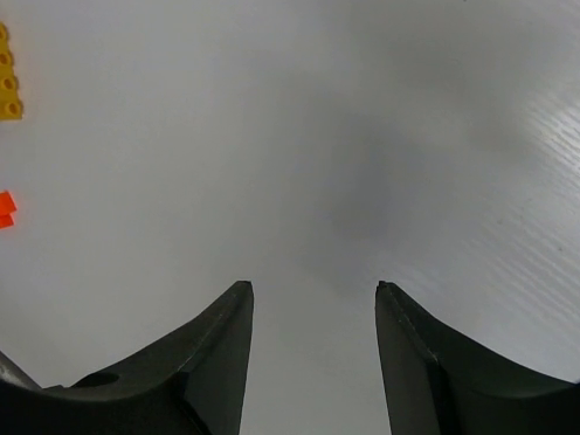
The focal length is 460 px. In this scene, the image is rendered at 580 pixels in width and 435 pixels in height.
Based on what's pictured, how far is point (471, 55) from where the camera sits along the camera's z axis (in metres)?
0.207

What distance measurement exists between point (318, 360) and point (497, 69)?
0.622 ft

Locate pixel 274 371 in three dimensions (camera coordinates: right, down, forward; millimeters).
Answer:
(-10, 99, 296)

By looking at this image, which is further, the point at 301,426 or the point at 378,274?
the point at 301,426

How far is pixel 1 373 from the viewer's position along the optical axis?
0.411m

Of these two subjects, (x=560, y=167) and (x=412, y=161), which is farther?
(x=412, y=161)

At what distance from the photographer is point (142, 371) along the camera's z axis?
80 millimetres

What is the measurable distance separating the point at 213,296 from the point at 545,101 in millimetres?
220

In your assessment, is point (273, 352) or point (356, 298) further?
point (273, 352)

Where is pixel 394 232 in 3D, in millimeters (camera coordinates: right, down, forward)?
(56, 8, 242)

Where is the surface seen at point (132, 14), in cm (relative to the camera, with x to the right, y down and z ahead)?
(-9.2, -11.9, 27.7)

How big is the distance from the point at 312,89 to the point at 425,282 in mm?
118

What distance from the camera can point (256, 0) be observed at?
24.4 cm

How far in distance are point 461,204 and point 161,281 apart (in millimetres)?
202

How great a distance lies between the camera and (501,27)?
0.654 ft

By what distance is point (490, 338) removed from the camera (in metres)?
0.234

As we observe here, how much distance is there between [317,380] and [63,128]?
23.7cm

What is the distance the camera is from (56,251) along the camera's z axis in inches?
13.91

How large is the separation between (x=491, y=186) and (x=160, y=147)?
0.637ft

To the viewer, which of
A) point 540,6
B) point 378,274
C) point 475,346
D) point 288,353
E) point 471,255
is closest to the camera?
point 475,346

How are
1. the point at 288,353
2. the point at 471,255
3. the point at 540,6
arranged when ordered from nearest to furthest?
the point at 540,6 → the point at 471,255 → the point at 288,353

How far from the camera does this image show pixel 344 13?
22.6 cm

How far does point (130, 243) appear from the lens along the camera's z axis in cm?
32.1
